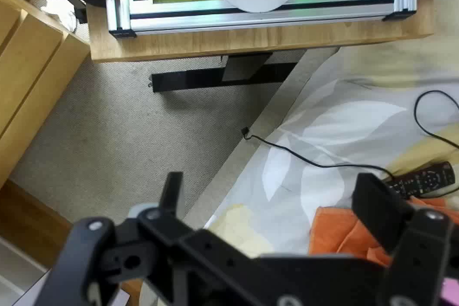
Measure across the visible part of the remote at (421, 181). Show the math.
Real size ≈ 5.0 cm
Opposite edges: (417, 170), (425, 193)
Size in pixels = √((425 − 417)² + (193 − 170)²) = 24 px
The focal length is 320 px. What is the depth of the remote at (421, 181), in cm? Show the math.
Distance = focal length × real size / size in pixels = 320 × 5.0 / 24 = 66.7 cm
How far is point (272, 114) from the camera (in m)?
0.98
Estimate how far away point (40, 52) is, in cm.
102.8
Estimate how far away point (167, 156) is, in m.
1.36
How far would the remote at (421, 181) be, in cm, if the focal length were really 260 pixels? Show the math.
Distance = focal length × real size / size in pixels = 260 × 5.0 / 24 = 54.2 cm
